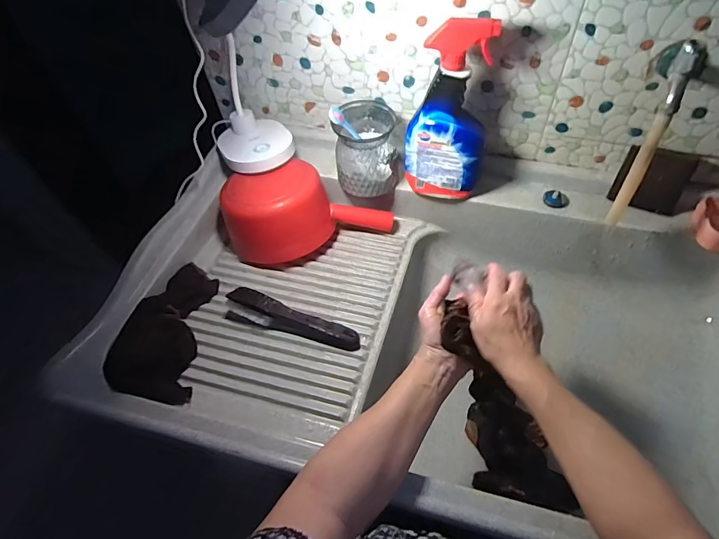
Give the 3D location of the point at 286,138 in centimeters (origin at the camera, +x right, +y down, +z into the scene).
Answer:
(-12.4, -22.6, 76.2)

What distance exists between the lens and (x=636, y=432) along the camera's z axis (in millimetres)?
676

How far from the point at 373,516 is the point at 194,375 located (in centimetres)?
31.5

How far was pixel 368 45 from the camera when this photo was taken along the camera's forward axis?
0.667 meters

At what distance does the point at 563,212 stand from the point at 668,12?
0.973 feet

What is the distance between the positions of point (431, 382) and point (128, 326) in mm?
427

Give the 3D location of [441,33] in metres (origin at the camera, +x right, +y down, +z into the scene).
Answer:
(0.105, -0.300, 0.546)

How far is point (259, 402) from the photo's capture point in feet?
1.930

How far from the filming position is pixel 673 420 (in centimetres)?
66.0

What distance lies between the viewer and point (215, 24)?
15.41 inches

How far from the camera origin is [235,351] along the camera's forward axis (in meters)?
0.640

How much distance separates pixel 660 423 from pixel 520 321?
380mm

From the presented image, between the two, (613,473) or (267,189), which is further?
(267,189)

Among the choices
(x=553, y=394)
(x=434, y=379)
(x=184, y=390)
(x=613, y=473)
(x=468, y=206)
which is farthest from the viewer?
(x=468, y=206)

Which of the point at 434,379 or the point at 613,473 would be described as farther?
the point at 434,379

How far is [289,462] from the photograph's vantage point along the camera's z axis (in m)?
0.515

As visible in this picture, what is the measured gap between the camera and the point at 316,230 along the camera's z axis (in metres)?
0.716

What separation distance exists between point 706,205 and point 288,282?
671 millimetres

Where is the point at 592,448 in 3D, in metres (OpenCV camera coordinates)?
(0.225, 0.173, 0.405)

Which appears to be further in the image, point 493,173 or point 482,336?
point 493,173

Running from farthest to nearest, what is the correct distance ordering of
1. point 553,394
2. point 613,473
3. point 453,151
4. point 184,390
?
point 453,151 → point 184,390 → point 553,394 → point 613,473

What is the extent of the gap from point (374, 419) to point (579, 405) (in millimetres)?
215

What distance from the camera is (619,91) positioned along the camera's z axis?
23.47 inches
